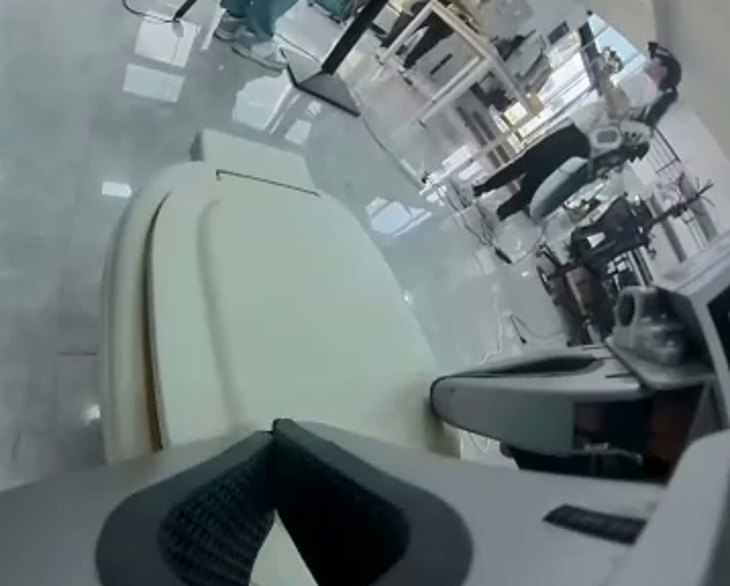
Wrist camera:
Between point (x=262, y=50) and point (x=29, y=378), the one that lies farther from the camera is point (x=262, y=50).
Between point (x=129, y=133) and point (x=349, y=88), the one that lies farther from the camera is point (x=349, y=88).
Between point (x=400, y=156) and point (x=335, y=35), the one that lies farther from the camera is point (x=335, y=35).
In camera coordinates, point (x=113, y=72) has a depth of 53.7 cm.
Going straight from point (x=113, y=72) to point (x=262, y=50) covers 67.7 cm.
